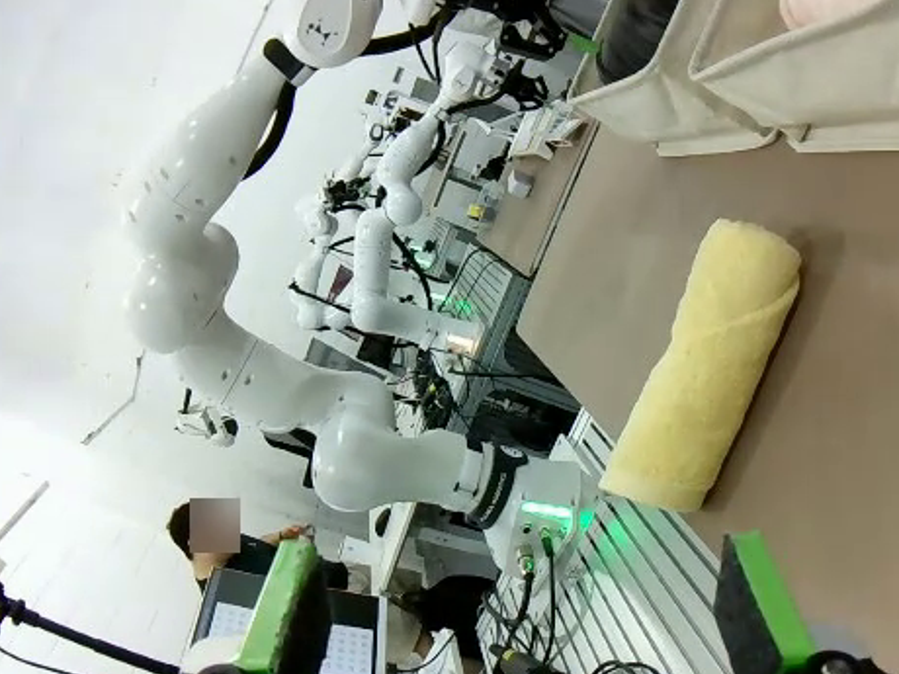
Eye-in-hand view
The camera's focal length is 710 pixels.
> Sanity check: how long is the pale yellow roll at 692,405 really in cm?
roughly 21.1 centimetres
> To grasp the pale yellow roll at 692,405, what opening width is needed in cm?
roughly 6.7 centimetres
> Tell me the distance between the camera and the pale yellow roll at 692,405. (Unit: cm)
roughly 48.9 centimetres
